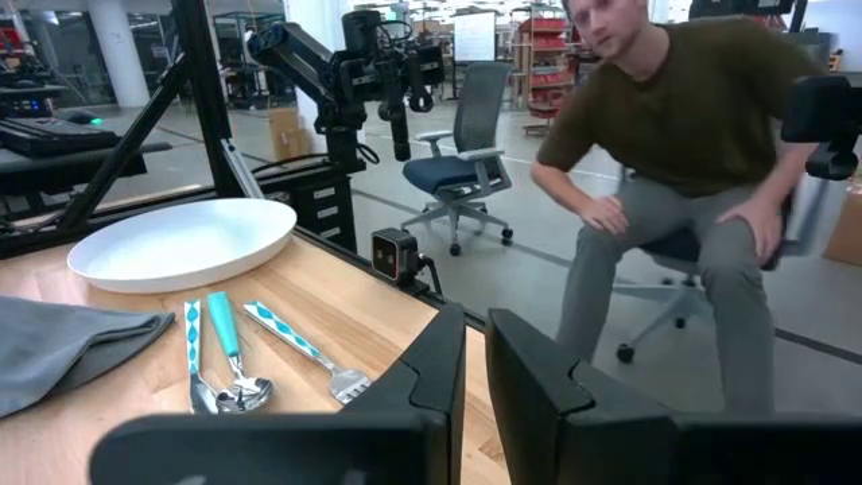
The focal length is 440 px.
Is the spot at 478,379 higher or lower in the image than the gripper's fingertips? In the image, the spot at 478,379 appears lower than the gripper's fingertips.
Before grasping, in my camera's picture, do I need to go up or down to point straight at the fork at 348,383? That's a move down.
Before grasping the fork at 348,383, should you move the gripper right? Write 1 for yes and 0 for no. 0
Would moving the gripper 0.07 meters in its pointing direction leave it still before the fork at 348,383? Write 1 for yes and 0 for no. 1
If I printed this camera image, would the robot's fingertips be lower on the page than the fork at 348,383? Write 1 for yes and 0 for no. 0.
